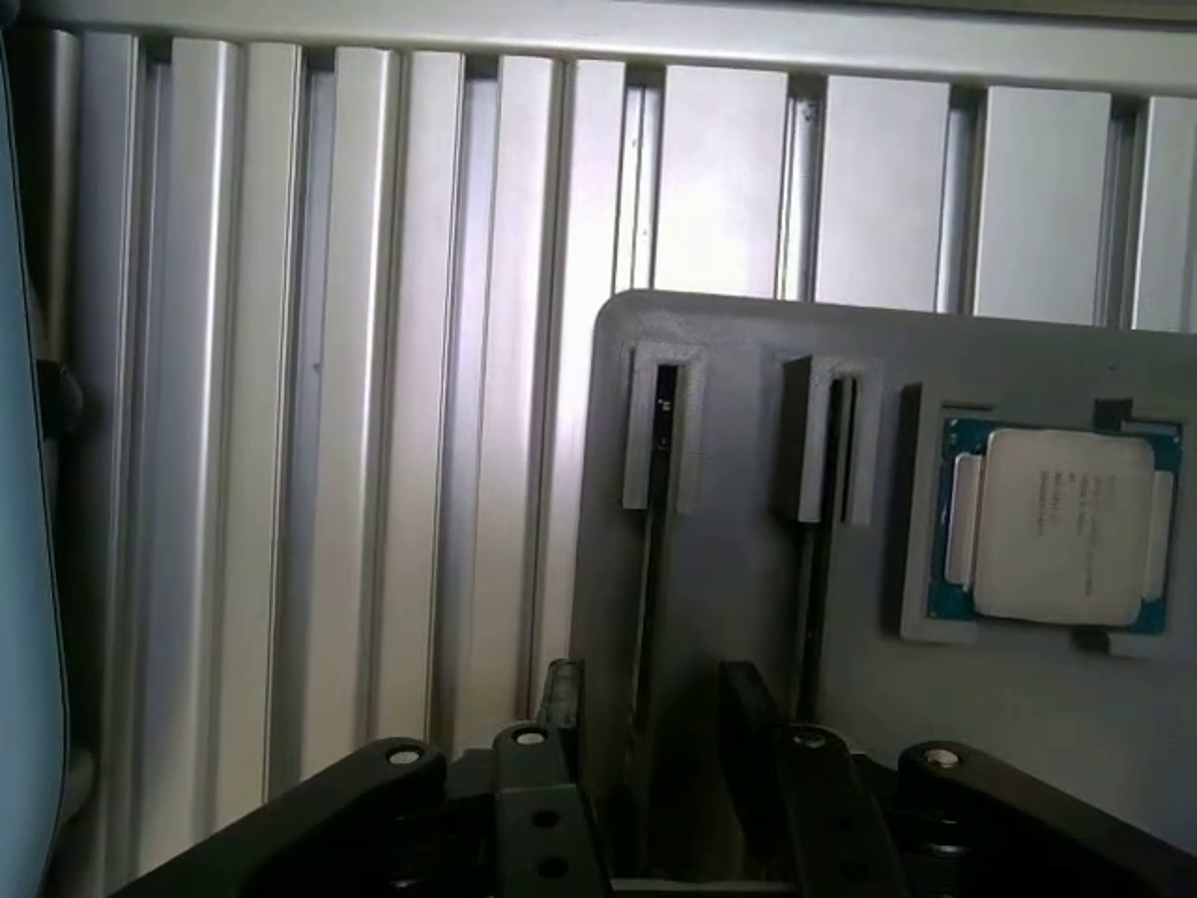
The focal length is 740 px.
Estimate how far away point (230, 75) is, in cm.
17.9
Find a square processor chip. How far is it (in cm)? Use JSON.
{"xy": [1059, 526], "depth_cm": 15.9}
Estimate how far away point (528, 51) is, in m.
0.18
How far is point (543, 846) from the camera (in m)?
0.08
